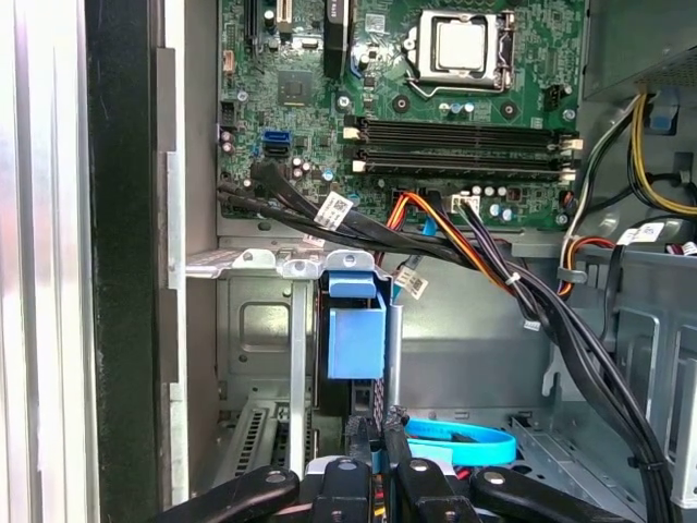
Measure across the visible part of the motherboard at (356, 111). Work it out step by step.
True size: about 24.1 cm
Edge pixels: (220, 109), (576, 115)
Size in pixels = sqrt((576 - 220)^2 + (115 - 109)^2) = 356 px
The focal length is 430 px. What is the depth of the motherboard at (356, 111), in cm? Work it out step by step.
Distance from the camera = focal length * true size / size in pixels = 430 * 24.1 / 356 = 29.1 cm
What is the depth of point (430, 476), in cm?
10.1
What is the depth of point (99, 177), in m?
0.130
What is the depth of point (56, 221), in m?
0.129
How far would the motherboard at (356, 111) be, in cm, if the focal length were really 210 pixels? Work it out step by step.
Distance from the camera = focal length * true size / size in pixels = 210 * 24.1 / 356 = 14.2 cm
